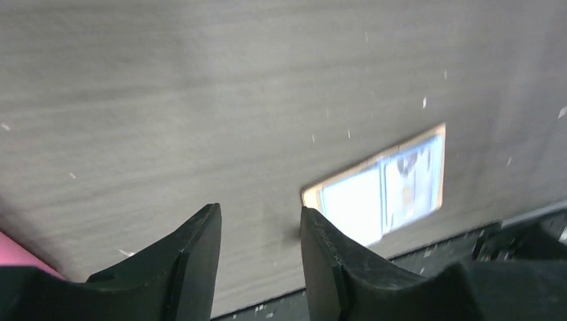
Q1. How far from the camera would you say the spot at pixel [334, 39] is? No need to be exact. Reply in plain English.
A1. The spot at pixel [334, 39] sits about 25 cm away.

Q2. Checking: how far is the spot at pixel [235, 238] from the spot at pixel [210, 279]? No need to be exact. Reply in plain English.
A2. Roughly 18 cm in a straight line.

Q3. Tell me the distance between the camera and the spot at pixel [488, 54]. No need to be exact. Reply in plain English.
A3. Estimated at 33 cm.

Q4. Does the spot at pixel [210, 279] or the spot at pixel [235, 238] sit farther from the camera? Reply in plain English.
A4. The spot at pixel [235, 238] is farther.

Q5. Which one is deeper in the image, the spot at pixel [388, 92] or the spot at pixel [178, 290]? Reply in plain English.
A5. That would be the spot at pixel [388, 92].

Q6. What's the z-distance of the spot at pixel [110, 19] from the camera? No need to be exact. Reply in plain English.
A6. It's 19 cm away.

